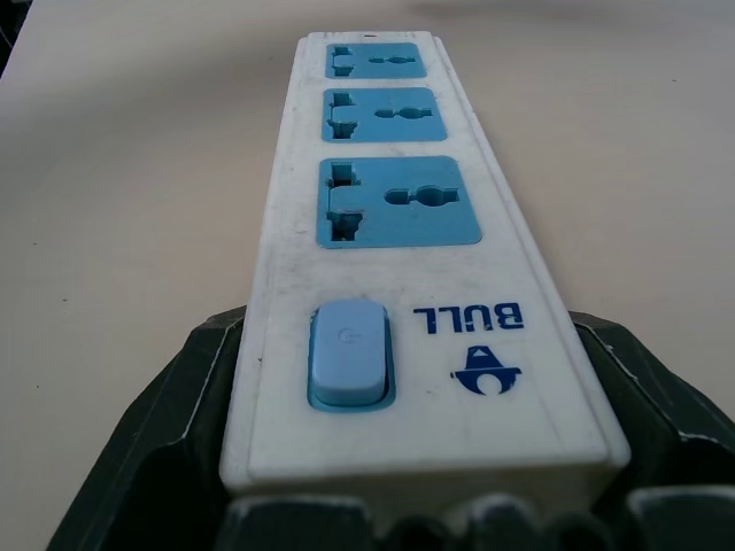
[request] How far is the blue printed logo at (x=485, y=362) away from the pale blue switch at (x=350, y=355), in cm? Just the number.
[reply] 2.0
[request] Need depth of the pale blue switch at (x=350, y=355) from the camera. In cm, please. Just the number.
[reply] 6.6
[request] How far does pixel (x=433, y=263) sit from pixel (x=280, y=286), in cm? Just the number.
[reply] 2.8
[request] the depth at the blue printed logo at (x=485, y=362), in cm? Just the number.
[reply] 6.8
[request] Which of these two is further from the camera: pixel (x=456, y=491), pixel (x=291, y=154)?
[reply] pixel (x=291, y=154)
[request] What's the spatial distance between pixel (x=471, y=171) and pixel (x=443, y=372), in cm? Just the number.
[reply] 5.6
